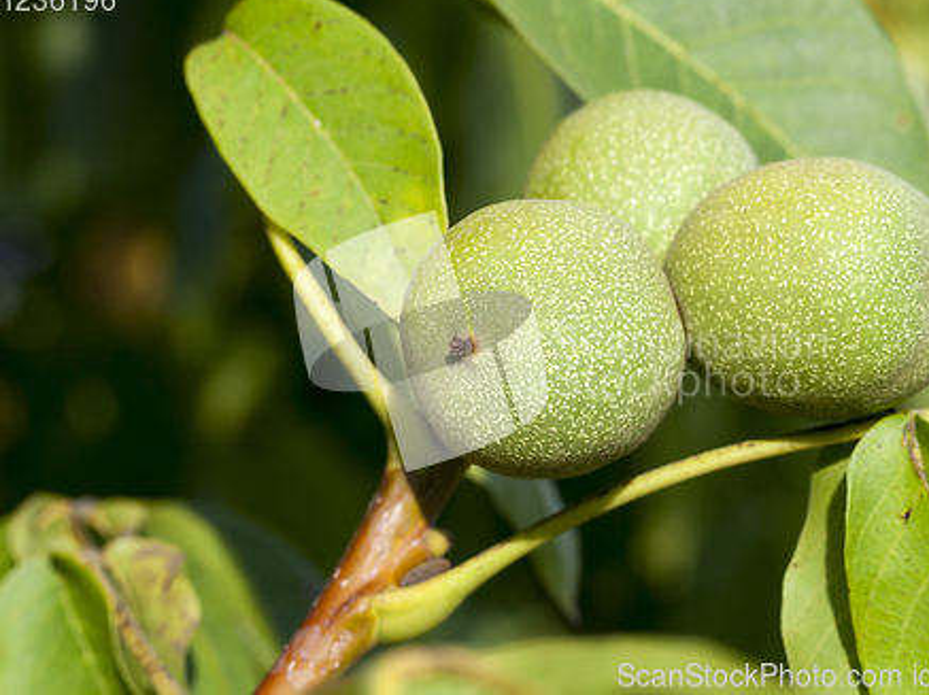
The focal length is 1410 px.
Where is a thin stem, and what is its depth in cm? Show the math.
Pixel: (330, 321)
Endpoints: (266, 222), (390, 426)
Size in pixels = sqrt((390 - 266)^2 + (426 - 222)^2) = 239 px
True size ≈ 3.9 cm
Distance from the camera = focal length * true size / size in pixels = 1410 * 3.9 / 239 = 23.0 cm
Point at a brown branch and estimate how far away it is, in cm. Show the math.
Pixel: (366, 577)
Endpoints: (288, 693), (458, 460)
Size in pixels = sqrt((458 - 288)^2 + (693 - 460)^2) = 288 px
True size ≈ 4.6 cm
Distance from the camera = focal length * true size / size in pixels = 1410 * 4.6 / 288 = 22.5 cm
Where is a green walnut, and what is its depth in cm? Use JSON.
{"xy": [821, 287], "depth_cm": 21.5}
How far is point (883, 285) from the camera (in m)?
0.21
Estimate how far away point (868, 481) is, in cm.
21.3
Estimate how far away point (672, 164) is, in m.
0.24
